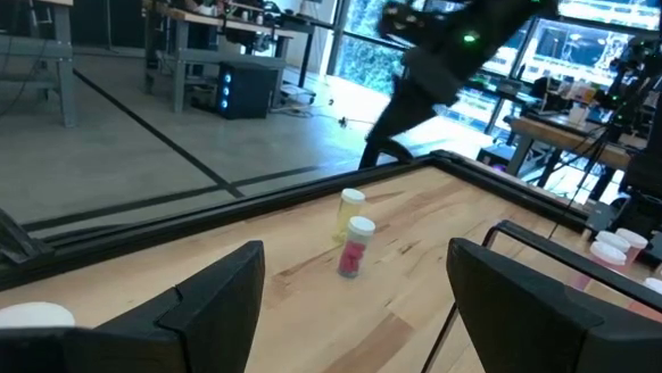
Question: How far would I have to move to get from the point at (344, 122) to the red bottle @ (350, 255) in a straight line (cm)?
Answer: 348 cm

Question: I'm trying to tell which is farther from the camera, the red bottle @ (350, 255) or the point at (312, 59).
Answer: The point at (312, 59)

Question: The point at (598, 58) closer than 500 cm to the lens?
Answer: Yes

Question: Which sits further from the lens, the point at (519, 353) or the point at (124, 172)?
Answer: The point at (124, 172)

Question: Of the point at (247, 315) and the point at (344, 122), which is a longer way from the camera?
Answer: The point at (344, 122)

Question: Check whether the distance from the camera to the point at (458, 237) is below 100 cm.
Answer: Yes

